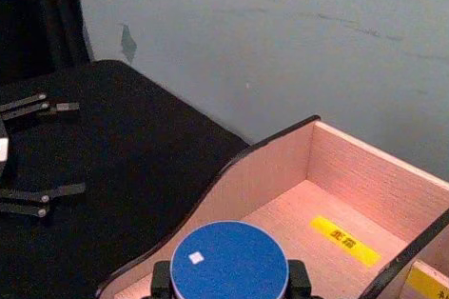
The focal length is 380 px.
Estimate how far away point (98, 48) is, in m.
0.854
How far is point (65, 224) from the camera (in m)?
0.393
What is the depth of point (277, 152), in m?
0.262
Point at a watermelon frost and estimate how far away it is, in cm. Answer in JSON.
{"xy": [228, 278], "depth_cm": 14.5}
